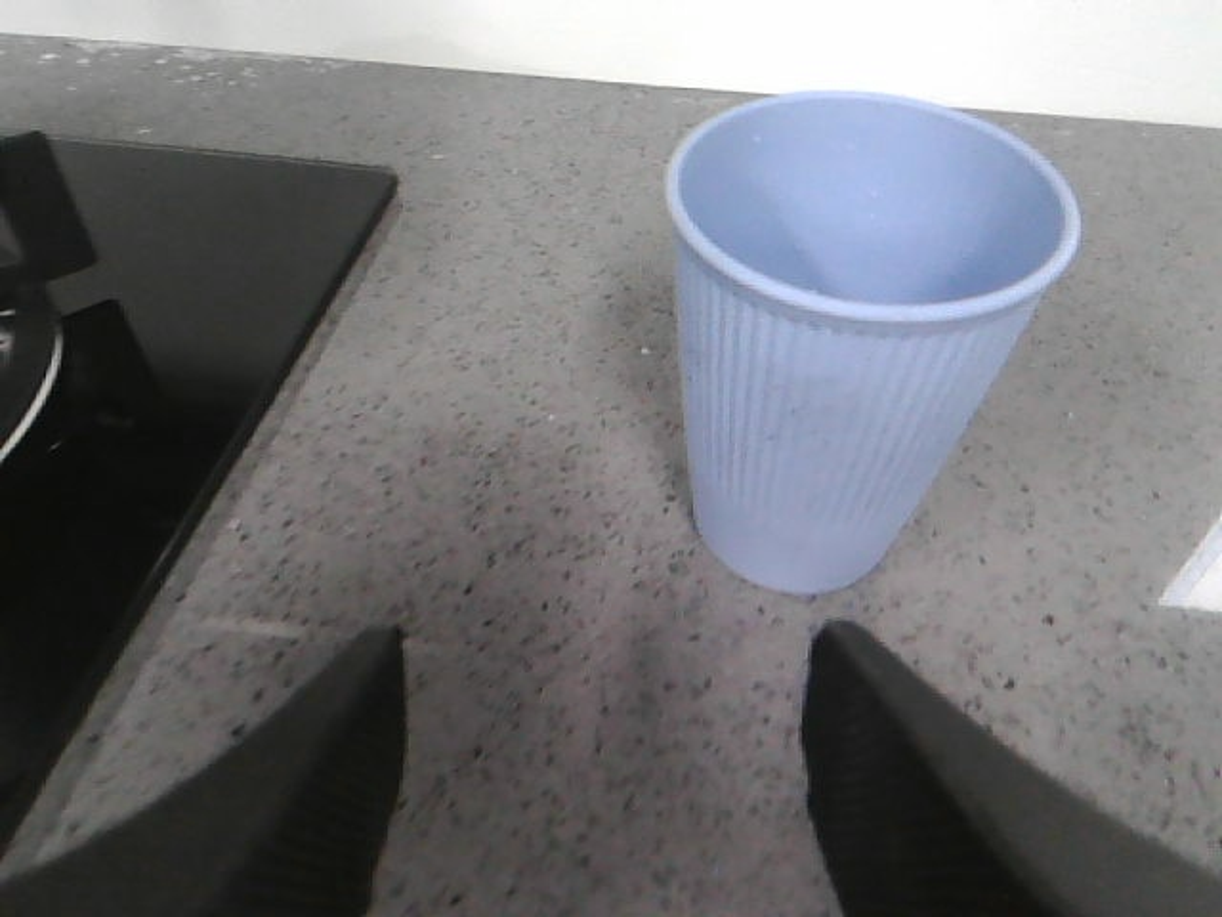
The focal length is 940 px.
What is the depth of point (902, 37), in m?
0.416
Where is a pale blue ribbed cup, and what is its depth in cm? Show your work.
Pixel: (871, 243)
Edges: (693, 493), (936, 106)
Size in pixels = √((936 - 693)² + (493 - 106)²) = 457 px
Actual size ≈ 10.8 cm
Depth = focal length × actual size / size in pixels = 940 × 10.8 / 457 = 22.2 cm
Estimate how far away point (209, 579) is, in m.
0.254
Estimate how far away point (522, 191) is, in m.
0.388
